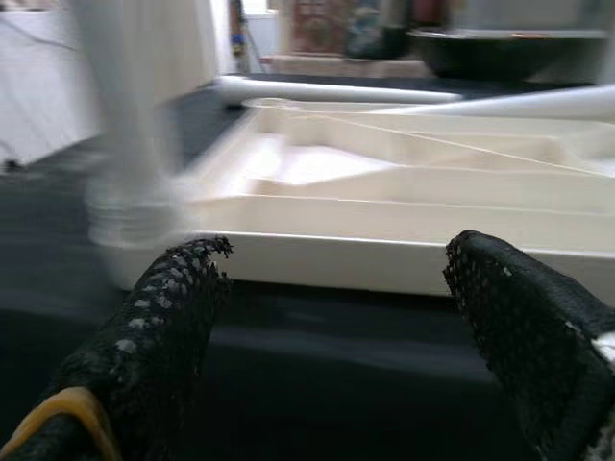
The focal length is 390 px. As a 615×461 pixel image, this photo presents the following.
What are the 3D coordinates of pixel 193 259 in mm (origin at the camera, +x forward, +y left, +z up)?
(85, 24, -7)

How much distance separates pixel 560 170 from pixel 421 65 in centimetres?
86.8

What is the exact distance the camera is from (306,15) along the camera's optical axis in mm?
1017

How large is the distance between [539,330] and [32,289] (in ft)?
0.856

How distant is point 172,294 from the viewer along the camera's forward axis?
0.237ft

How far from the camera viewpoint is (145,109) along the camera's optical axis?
0.573 ft

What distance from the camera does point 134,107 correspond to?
171 millimetres

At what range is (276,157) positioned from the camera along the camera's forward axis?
0.379 meters

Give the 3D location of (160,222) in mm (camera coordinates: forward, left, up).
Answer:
(203, 76, 2)

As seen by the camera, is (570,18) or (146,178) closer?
(146,178)

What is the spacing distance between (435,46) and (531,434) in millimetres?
927

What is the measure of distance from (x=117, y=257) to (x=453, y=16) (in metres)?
0.931

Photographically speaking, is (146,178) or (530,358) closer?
(530,358)

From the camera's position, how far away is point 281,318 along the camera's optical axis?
7.73 inches

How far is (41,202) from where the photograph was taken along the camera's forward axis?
340 mm

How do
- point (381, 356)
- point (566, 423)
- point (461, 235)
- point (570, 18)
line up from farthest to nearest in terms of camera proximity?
point (570, 18)
point (381, 356)
point (461, 235)
point (566, 423)

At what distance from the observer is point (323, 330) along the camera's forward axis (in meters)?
0.189

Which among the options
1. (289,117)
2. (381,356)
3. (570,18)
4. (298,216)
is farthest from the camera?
(570,18)

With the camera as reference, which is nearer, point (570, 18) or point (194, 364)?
point (194, 364)

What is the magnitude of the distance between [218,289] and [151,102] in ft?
0.396

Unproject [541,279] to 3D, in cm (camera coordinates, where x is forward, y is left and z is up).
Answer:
(7.0, -4.3, -1.0)

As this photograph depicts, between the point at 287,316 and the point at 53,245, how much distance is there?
7.32 inches

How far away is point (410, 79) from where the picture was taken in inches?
31.95
